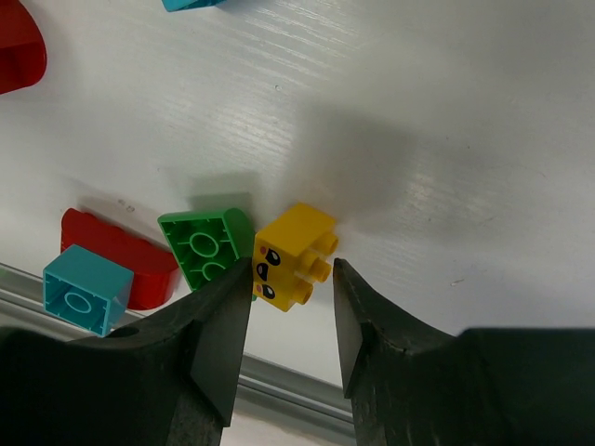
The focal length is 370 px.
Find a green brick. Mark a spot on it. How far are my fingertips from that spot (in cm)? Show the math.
Where the fingertips would meet: pixel (291, 267), depth ~ 14.9 cm
Green brick: pixel (209, 246), depth ~ 16.0 cm
Ahead = object depth - fingertip depth = 16.0 - 14.9 = 1.1 cm
Right of the fingertips ~ -3.6 cm
Down from the fingertips ~ -0.8 cm
Straight-line distance = sqrt(ahead**2 + right**2 + down**2) = sqrt(1.1**2 + (-3.6)**2 + (-0.8)**2) = 3.8 cm
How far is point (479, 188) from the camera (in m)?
0.141
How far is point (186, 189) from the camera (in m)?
0.168
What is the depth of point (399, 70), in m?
0.124
